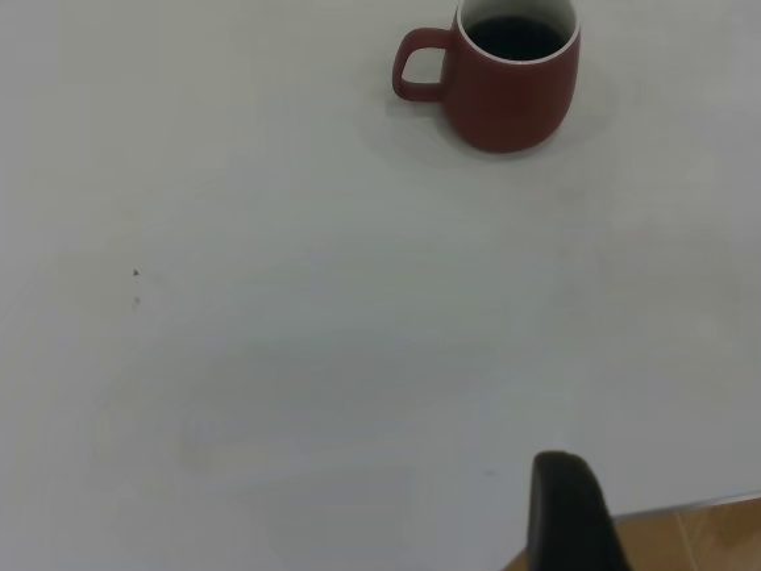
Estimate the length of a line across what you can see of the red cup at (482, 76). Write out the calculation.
Actual span ≈ 12.3 cm
Edge pixels: (393, 76), (576, 76)
Span in the image = 576 - 393 = 183 px
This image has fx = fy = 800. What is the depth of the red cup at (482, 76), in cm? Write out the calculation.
Distance = focal length * actual span / span in the image = 800 * 12.3 / 183 = 53.8 cm
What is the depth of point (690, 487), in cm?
46.7
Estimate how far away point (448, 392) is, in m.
0.492
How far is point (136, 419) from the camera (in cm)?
48.5
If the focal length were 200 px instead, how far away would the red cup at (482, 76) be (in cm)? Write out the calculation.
Distance = focal length * actual span / span in the image = 200 * 12.3 / 183 = 13.4 cm
